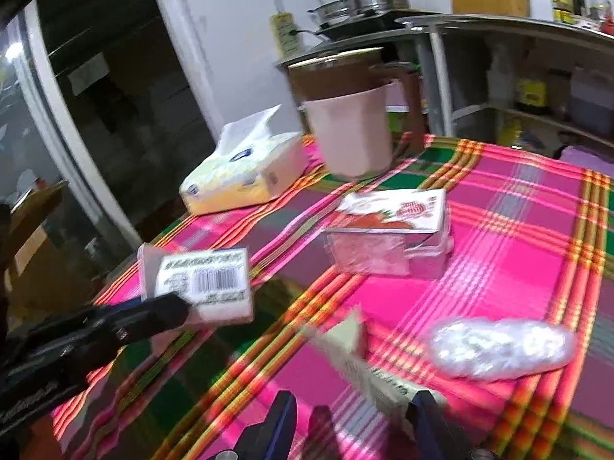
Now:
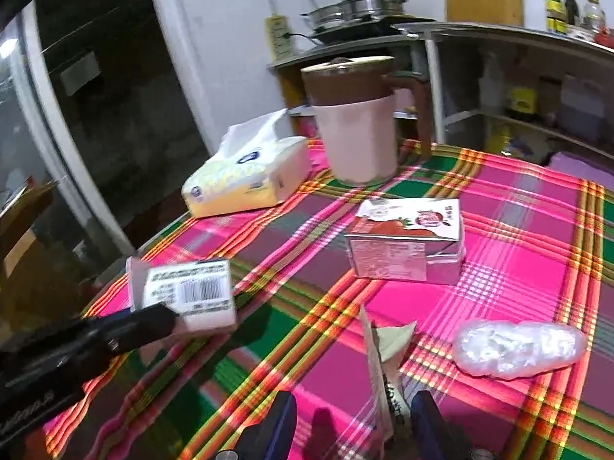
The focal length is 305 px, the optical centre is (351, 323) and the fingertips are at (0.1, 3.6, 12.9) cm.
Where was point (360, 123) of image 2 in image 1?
[349, 117]
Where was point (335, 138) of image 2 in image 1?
[326, 133]
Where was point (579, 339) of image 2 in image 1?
[569, 340]
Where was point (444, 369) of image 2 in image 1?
[418, 369]
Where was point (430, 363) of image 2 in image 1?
[404, 363]
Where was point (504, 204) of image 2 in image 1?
[500, 195]
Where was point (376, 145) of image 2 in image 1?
[368, 138]
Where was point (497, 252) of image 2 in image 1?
[488, 245]
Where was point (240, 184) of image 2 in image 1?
[233, 181]
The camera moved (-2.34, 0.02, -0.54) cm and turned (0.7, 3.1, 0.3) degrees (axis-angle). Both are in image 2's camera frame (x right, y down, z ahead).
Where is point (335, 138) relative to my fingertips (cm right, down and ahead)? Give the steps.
Match in image 1: (326, 133)
Lens distortion: too large to triangulate
Depth ≈ 25.6 cm
Right of the camera ≈ -1.5 cm
Down from the camera ≈ -18.0 cm
From the fingertips = (right, down, depth) - fingertips = (-1.5, -18.0, 25.6) - (0.1, 3.6, 12.9) = (-1.6, -21.6, 12.7) cm
Between the fingers? no
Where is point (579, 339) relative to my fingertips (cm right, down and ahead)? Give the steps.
Match in image 1: (569, 340)
Lens distortion: too large to triangulate
Depth ≈ 12.4 cm
Right of the camera ≈ 11.7 cm
Down from the camera ≈ 0.8 cm
From the fingertips = (right, down, depth) - fingertips = (11.7, 0.8, 12.4) - (0.1, 3.6, 12.9) = (11.6, -2.8, -0.5) cm
Between the fingers? no
